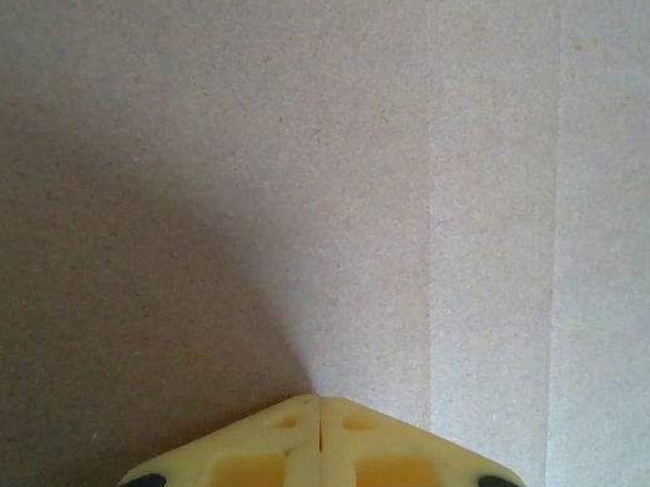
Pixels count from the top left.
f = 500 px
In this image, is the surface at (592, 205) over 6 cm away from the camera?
yes

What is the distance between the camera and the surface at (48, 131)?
6.5 cm

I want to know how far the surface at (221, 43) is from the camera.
7.8 cm

